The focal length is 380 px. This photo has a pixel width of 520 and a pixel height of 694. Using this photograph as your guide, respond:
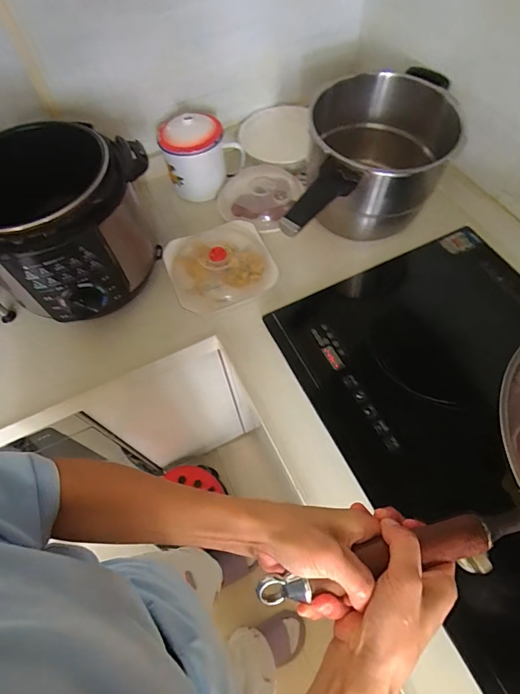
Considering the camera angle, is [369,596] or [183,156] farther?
[183,156]

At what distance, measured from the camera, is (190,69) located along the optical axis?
0.726 meters

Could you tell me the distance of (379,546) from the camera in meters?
0.299

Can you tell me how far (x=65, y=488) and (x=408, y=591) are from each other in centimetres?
28.1

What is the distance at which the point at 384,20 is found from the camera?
735mm

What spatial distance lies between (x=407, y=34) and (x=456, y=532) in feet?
2.818

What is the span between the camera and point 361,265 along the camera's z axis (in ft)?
2.316

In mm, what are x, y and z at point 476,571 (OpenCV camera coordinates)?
(248, 257, 438)

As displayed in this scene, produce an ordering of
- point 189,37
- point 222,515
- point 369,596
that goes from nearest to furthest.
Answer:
point 369,596, point 222,515, point 189,37

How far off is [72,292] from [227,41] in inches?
21.44

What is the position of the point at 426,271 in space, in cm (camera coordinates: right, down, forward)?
(31.4, -14.1, 72.0)

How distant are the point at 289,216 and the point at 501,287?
0.403m

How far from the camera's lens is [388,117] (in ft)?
2.351

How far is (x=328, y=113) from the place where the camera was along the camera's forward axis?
67.6cm

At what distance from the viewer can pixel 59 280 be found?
53.7cm

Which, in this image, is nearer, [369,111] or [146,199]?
[369,111]

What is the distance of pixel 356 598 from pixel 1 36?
2.890 feet

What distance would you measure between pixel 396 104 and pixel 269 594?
0.781m

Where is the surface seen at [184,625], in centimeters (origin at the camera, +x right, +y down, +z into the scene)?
(-7.8, 28.8, 39.5)

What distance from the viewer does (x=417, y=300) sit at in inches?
28.94

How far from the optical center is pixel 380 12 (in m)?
0.746

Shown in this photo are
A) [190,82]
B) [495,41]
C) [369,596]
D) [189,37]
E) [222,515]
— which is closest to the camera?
[369,596]

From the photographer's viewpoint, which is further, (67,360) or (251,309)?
(67,360)
